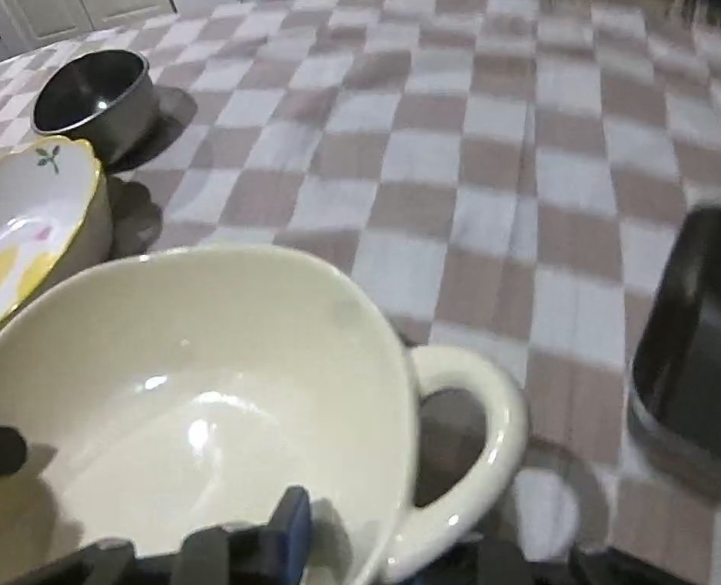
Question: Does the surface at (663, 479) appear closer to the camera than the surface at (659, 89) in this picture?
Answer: Yep.

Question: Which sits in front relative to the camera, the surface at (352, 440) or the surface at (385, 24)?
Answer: The surface at (352, 440).

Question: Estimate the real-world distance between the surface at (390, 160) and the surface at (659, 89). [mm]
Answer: 174 mm.

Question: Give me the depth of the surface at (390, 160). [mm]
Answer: 291 mm.

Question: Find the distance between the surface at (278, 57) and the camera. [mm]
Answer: 381 mm.

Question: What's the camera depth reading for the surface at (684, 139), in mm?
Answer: 272 mm.

